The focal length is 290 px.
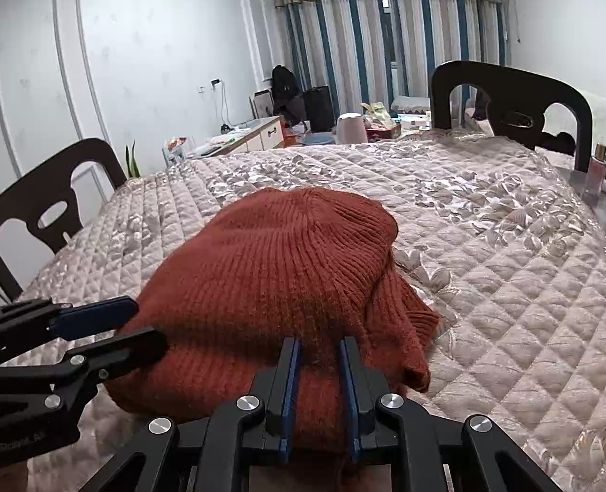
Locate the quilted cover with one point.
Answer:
(531, 288)

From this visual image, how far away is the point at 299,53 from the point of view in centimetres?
349.4

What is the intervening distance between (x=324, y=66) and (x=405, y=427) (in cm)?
434.3

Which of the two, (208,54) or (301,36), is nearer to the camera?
(208,54)

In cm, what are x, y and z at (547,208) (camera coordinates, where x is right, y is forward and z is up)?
(28.7, 25.1, 5.4)

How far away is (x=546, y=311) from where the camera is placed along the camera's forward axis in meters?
0.15

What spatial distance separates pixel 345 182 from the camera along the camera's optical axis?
37.8 centimetres

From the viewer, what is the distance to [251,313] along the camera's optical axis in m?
0.13

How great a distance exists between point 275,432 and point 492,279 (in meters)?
0.20

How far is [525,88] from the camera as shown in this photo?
1.296 feet

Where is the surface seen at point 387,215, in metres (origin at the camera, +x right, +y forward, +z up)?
(0.057, 0.190, 0.021)

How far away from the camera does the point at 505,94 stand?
16.64 inches

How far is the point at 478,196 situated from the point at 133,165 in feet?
6.08

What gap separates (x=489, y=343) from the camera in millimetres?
148

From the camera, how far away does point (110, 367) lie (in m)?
0.10

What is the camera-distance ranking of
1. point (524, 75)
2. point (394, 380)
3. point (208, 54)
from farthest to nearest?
point (208, 54), point (524, 75), point (394, 380)

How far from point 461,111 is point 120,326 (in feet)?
13.32

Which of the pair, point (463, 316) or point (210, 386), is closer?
point (210, 386)
